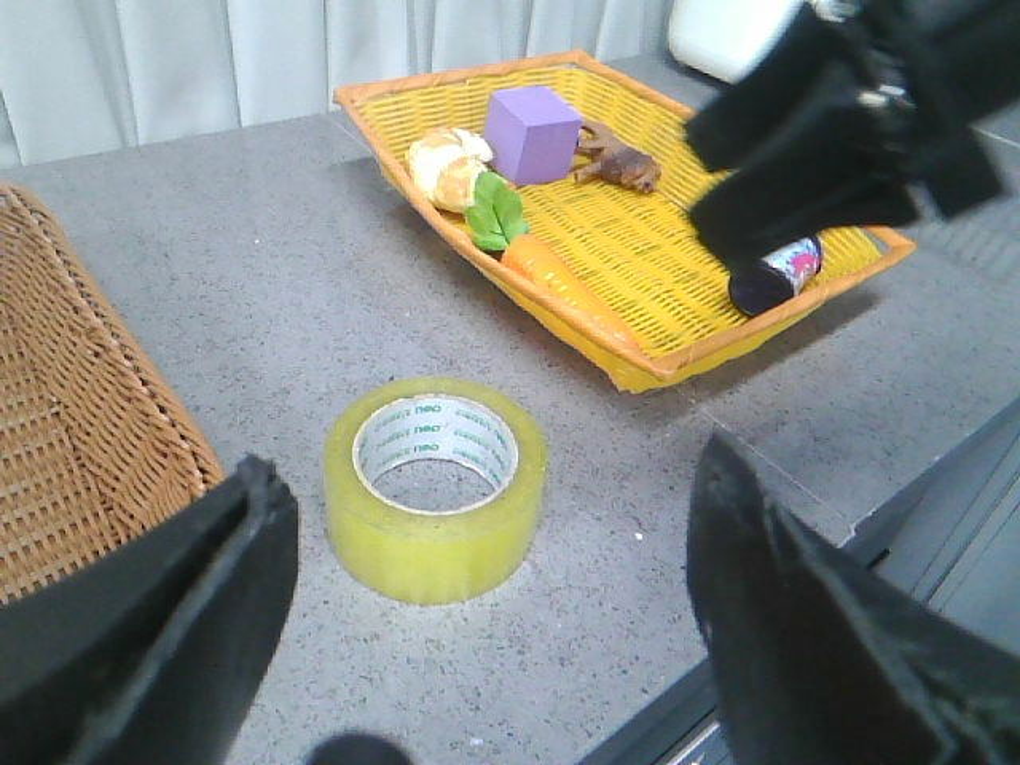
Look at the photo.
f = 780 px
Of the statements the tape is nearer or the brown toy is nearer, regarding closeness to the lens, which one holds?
The tape is nearer
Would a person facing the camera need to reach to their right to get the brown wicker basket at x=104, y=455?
Yes
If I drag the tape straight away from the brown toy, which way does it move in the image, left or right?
Left
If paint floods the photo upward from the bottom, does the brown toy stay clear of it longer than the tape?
Yes
